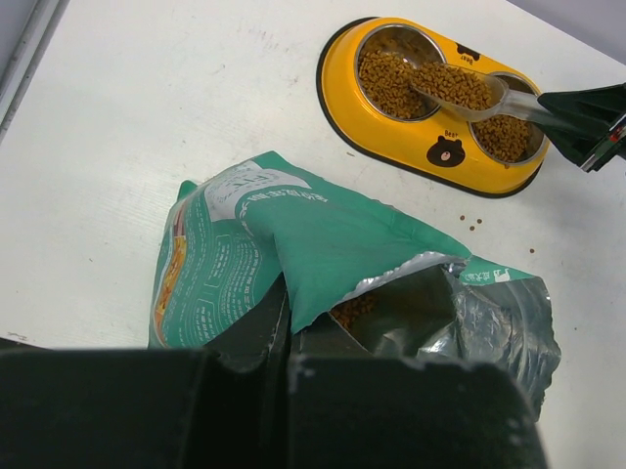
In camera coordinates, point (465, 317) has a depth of 155 mm.
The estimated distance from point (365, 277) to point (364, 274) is 3 mm.
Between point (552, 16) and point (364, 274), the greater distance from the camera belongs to point (552, 16).
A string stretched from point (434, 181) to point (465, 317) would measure 434 mm.
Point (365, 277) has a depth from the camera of 111 mm.
